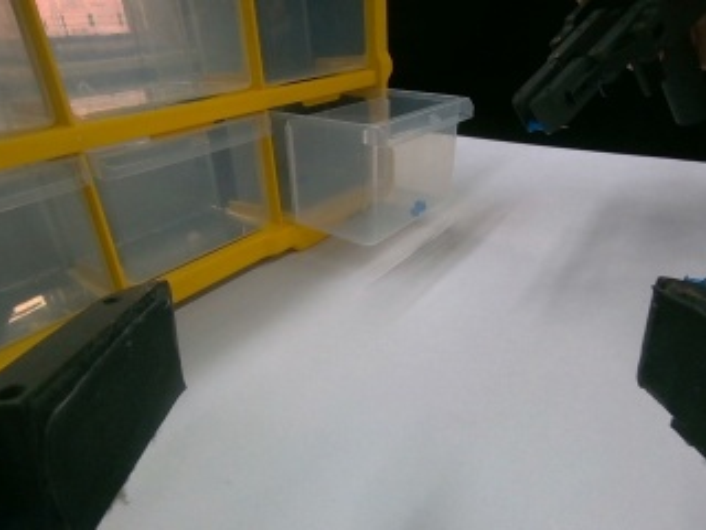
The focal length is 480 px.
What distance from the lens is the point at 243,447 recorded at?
0.208 metres

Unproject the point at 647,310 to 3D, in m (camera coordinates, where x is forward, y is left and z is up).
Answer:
(0.286, -0.179, -0.027)

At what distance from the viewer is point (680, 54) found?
304 millimetres

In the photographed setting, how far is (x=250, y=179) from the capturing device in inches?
13.08

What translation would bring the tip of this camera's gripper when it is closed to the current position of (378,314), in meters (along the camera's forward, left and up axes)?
(0.180, -0.004, -0.023)

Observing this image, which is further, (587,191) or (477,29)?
(477,29)

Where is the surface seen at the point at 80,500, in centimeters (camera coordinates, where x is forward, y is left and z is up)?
(6.3, 3.6, -3.1)

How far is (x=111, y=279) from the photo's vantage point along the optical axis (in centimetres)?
26.6

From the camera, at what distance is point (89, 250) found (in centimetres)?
25.6

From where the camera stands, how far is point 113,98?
251 mm

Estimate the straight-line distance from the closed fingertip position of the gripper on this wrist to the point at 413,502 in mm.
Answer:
107

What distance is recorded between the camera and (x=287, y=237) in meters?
0.356

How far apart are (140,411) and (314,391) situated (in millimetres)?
164

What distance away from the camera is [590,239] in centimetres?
37.2

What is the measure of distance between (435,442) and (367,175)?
170 mm

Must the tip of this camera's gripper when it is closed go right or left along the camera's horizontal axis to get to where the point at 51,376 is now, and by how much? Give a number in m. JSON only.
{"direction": "left", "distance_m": 0.051}

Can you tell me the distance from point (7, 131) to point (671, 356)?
0.869ft

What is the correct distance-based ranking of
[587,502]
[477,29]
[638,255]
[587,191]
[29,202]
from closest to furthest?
[587,502] → [29,202] → [638,255] → [587,191] → [477,29]

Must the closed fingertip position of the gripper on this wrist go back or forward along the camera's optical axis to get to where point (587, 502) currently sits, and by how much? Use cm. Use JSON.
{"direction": "forward", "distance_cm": 6.4}

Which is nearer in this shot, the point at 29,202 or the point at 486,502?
the point at 486,502

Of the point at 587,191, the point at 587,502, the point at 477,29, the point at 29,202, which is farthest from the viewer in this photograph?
the point at 477,29

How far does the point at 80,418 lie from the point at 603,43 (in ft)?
1.057

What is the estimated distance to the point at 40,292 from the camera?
24.5cm

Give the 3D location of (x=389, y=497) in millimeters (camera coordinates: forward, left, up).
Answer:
(183, -14, -89)

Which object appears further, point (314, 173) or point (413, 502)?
point (314, 173)

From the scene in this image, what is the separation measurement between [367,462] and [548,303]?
16.3cm

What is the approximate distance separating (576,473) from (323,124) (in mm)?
231
